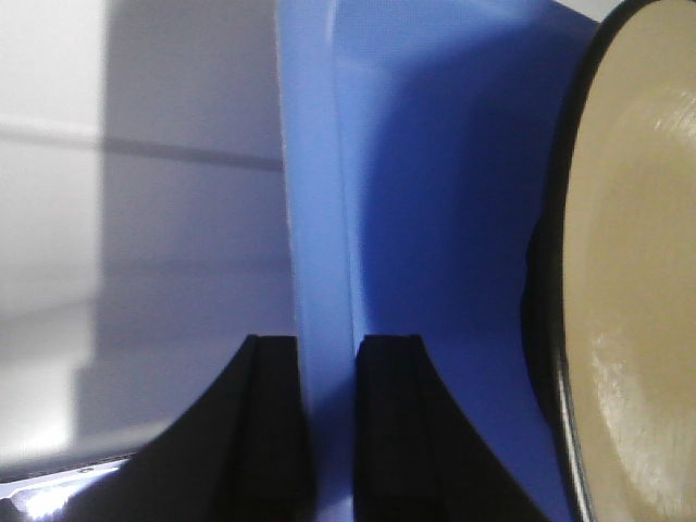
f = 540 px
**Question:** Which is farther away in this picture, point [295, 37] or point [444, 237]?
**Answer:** point [444, 237]

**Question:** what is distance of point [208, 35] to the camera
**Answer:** roughly 7.8 in

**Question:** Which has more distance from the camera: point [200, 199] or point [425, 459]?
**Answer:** point [200, 199]

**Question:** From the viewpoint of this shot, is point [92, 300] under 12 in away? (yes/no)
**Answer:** yes

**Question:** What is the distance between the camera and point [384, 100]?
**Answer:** roughly 7.0 in

